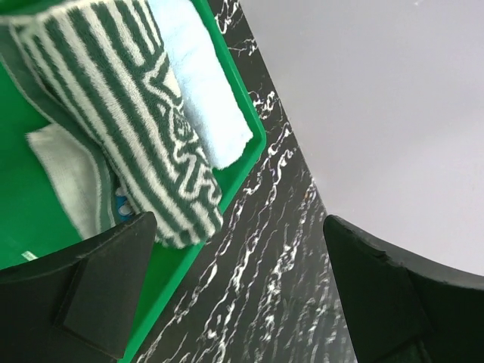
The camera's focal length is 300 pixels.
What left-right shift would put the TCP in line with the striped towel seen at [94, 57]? left 9.7 cm
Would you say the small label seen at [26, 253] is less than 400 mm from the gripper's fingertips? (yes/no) yes
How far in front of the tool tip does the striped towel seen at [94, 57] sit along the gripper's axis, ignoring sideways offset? 10.7 cm
